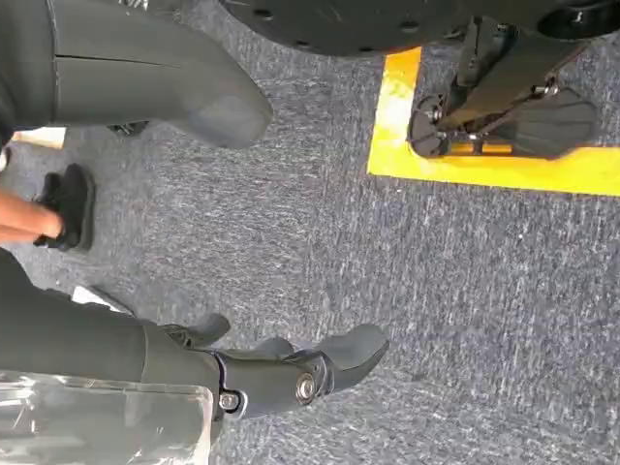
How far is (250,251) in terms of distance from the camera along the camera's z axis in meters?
0.849

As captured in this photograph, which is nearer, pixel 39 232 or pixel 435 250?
pixel 435 250

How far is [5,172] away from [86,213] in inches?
26.26

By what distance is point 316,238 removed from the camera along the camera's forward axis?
0.766 m

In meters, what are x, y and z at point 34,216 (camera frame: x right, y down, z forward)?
(-0.787, -0.046, 1.127)

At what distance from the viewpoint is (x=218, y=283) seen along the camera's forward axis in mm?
896

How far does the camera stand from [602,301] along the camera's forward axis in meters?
0.544

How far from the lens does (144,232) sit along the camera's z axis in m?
1.045

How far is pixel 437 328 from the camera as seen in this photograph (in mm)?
647

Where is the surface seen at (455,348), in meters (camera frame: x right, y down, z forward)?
(0.211, 0.170, 0.631)

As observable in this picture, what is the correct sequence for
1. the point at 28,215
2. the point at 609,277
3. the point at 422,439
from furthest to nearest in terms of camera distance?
the point at 28,215 > the point at 422,439 > the point at 609,277

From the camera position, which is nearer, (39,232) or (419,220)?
(419,220)

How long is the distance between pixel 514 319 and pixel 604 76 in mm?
328

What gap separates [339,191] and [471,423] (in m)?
0.410

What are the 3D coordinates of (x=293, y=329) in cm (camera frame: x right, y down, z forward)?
(-3.4, 18.3, 78.8)

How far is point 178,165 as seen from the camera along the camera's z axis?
97.8cm

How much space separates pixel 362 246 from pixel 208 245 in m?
0.369

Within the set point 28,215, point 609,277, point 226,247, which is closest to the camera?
point 609,277

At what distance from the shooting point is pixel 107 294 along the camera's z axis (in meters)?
1.131

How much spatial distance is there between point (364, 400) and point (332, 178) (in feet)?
1.253

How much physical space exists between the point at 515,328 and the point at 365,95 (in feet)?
1.408

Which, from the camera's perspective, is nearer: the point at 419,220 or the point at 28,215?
the point at 419,220

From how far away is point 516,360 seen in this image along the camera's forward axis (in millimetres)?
589
